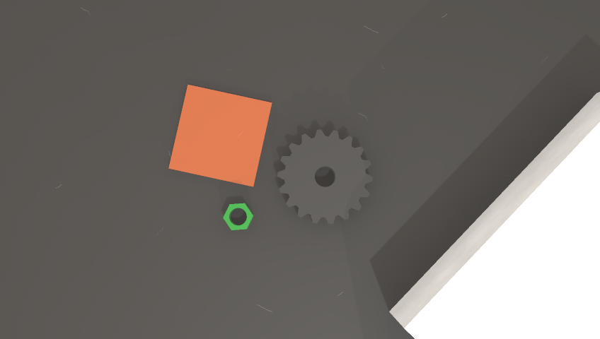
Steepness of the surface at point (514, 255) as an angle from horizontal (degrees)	0 deg
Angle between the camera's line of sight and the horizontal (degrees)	87 deg
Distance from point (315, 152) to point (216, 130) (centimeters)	6.4 centimeters
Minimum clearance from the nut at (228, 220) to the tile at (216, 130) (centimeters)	1.1 centimeters
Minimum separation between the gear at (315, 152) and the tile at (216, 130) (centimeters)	1.3 centimeters
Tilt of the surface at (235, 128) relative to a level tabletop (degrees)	0 deg
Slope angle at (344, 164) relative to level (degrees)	0 deg
